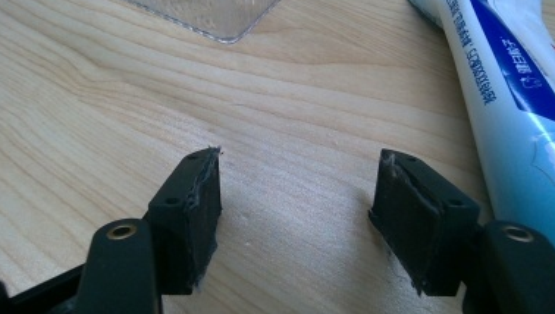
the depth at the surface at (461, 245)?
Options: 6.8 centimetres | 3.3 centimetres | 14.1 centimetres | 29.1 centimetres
6.8 centimetres
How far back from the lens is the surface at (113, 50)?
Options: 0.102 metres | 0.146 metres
0.146 metres
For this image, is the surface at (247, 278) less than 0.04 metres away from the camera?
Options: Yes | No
No
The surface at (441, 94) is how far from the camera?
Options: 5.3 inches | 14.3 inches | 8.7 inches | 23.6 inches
5.3 inches
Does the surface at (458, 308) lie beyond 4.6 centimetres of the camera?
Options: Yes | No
Yes
